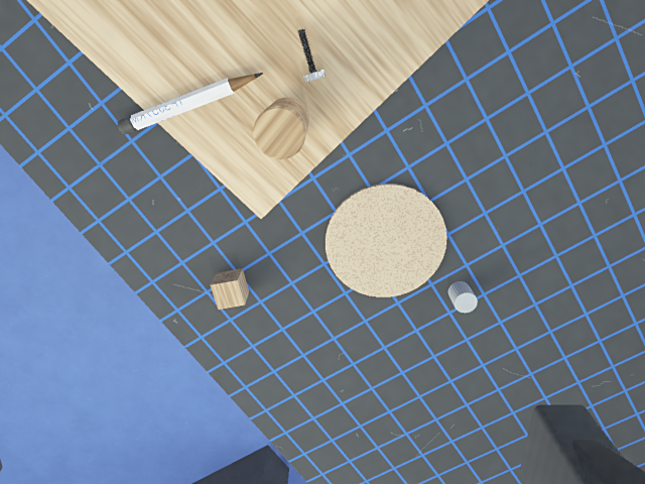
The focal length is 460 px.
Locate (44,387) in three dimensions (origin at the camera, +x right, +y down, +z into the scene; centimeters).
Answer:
(-93.0, 48.8, 153.1)

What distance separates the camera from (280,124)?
26.2 centimetres

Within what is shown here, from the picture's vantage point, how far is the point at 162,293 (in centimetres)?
37.9

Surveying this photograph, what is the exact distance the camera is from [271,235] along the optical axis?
35.9 centimetres

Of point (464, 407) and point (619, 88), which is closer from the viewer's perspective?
point (619, 88)

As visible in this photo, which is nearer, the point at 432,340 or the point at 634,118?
the point at 634,118

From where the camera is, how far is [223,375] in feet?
1.34

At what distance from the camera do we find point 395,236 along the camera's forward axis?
1.163 feet

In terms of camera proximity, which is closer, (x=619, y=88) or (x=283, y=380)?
(x=619, y=88)

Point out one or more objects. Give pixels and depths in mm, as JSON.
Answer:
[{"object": "cube", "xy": [230, 288], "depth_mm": 352}, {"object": "pencil", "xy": [183, 103], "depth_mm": 312}, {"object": "coaster", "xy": [385, 240], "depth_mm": 356}, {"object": "cylinder", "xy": [281, 128], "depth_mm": 263}, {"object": "cap", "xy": [463, 296], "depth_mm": 356}, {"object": "bolt", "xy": [309, 58], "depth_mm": 302}]

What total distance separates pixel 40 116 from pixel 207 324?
20.0 cm

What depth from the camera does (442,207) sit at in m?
0.35

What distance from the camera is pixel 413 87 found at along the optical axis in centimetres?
31.8

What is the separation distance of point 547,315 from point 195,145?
1.035 feet

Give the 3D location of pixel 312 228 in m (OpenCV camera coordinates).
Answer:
(-0.007, -0.011, 0.357)

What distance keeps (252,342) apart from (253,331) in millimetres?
11

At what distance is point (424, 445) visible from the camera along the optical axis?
438mm

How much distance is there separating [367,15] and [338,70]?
38mm
